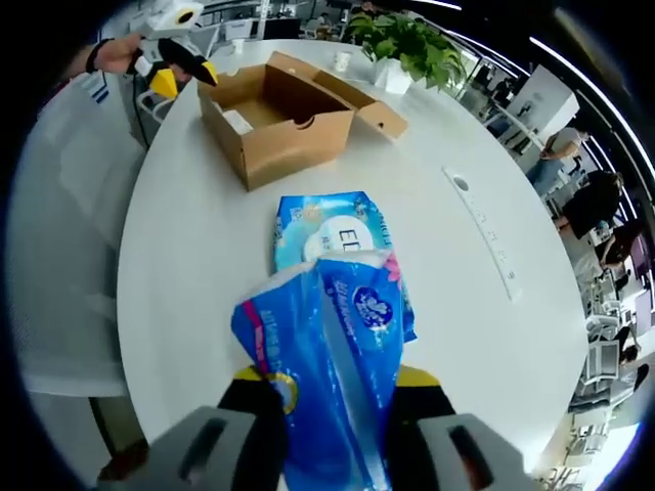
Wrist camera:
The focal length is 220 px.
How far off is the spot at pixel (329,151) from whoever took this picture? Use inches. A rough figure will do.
11 in.

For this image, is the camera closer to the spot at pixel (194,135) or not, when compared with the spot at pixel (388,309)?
No.

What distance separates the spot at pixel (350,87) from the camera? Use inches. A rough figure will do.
14 in.

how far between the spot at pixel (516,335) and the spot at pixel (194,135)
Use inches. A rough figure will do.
27 in.

